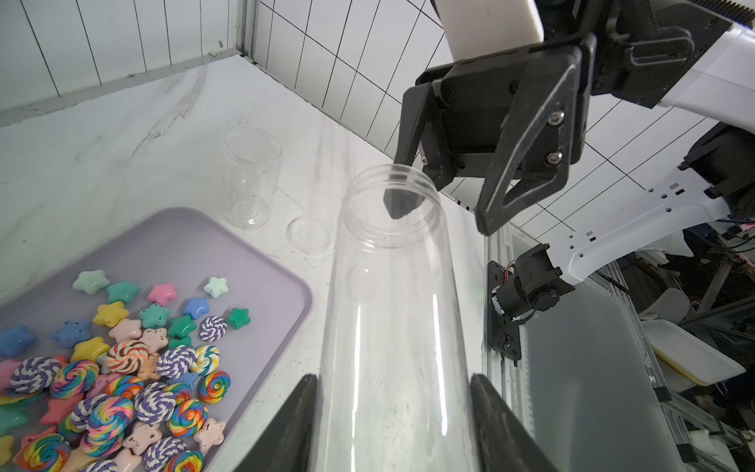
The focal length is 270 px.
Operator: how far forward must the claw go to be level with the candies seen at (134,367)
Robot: 3.8 inches
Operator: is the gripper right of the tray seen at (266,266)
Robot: Yes
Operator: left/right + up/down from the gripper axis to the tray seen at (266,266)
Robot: 6.7 inches to the left, 4.3 inches down
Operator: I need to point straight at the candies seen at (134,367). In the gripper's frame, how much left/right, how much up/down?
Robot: 8.8 inches to the left, 4.4 inches down
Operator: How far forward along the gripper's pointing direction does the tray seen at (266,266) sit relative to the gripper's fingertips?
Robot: 9.6 inches
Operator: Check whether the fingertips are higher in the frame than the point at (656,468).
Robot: Yes
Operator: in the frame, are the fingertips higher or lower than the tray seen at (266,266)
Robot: Lower
